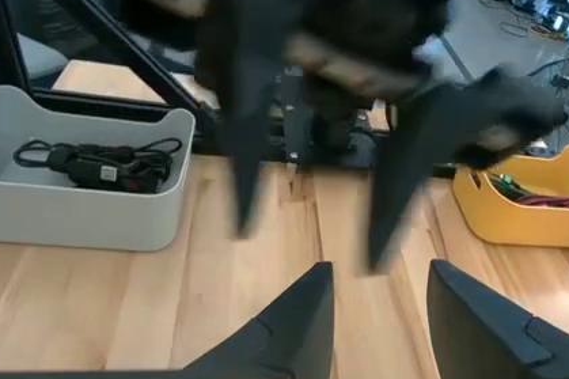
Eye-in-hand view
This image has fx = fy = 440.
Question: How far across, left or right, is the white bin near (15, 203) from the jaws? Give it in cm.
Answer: left: 27.4 centimetres

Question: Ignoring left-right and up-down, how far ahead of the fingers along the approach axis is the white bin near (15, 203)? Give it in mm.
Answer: approximately 232 millimetres

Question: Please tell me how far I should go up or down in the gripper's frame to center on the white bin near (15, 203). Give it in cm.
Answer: down: 6.7 centimetres

